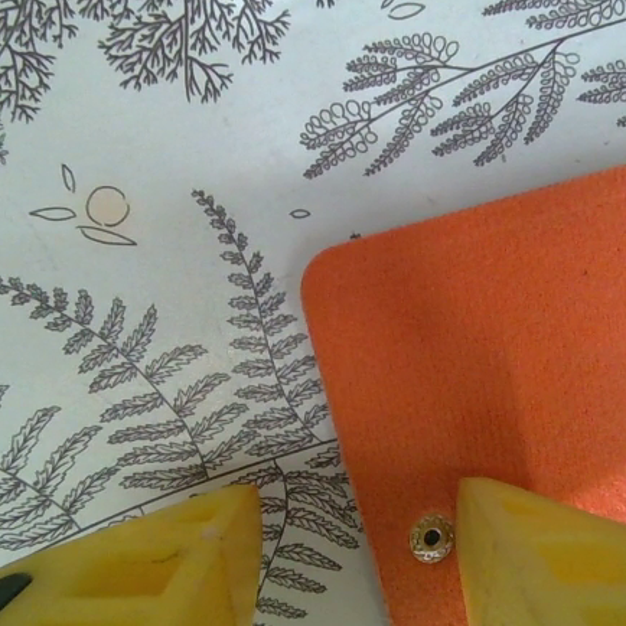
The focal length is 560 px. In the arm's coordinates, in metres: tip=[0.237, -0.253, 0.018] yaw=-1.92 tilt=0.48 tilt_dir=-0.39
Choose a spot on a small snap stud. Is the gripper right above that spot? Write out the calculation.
Small snap stud: at (430, 538)
Where the gripper would land: (358, 508)
Error right in the image ≈ 0.012 m
Error up in the image ≈ -0.005 m
Image right, in the arm's axes = (cos(yaw), sin(yaw)) = (cos(-1.92), sin(-1.92)) = (-0.342, -0.940)
Image up, in the arm's axes = (-sin(yaw), cos(yaw)) = (0.940, -0.342)
Move = error right × image right + error up × image up = 0.012 × (-0.342, -0.940) + (-0.005) × (0.940, -0.342) = (-0.009, -0.010) m
Goal = tip + move = (0.237, -0.253) + (-0.009, -0.010) = (0.228, -0.263) m
Length of the move = √((-0.009)² + (-0.010)²) = 0.013 m
Lined up (within 0.02 m)? 0.013 < 0.02, so yes
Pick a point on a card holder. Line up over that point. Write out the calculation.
Card holder: at (560, 362)
Where the gripper would land: (358, 508)
Error right in the image ≈ 0.034 m
Error up in the image ≈ 0.024 m
Image right, in the arm's axes = (cos(yaw), sin(yaw)) = (cos(-1.92), sin(-1.92)) = (-0.342, -0.940)
Image up, in the arm's axes = (-sin(yaw), cos(yaw)) = (0.940, -0.342)
Move = error right × image right + error up × image up = 0.034 × (-0.342, -0.940) + 0.024 × (0.940, -0.342) = (0.011, -0.040) m
Goal = tip + move = (0.237, -0.253) + (0.011, -0.040) = (0.248, -0.293) m
Length of the move = √(0.011² + (-0.040)²) = 0.041 m
Already lined up (within 0.02 m)? 0.041 ≥ 0.02, so no
